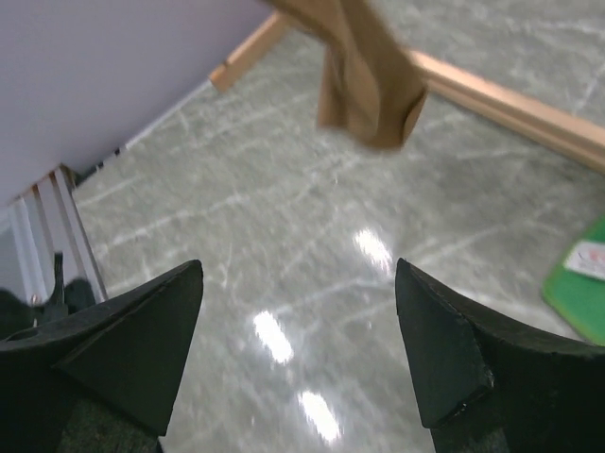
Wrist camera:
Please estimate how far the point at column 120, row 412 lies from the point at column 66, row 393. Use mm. 23 mm.
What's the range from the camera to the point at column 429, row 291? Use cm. 10.8 cm.
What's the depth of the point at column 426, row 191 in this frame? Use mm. 339 mm.
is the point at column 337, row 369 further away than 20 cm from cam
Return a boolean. True
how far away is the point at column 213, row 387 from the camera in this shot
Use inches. 12.7 in.
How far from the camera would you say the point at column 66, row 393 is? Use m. 0.068 m.
